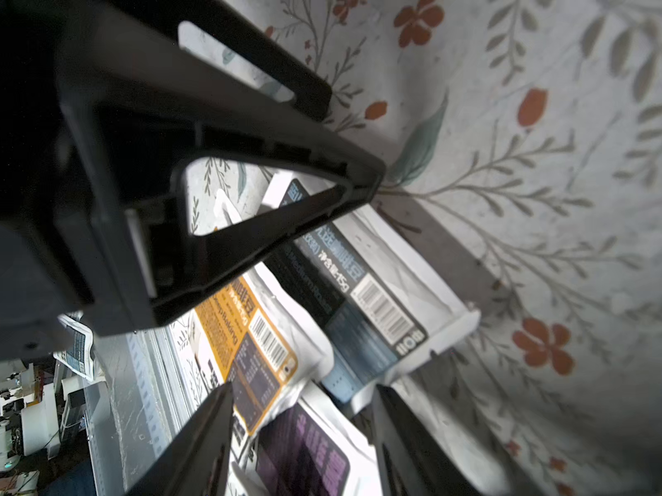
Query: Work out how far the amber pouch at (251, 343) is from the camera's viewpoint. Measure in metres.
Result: 0.119
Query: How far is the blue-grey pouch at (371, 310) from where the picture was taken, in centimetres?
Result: 10.0
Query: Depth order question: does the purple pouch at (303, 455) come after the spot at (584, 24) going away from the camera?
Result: Yes
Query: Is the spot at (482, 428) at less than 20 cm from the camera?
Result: Yes
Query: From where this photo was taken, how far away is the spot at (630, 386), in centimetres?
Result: 7.5
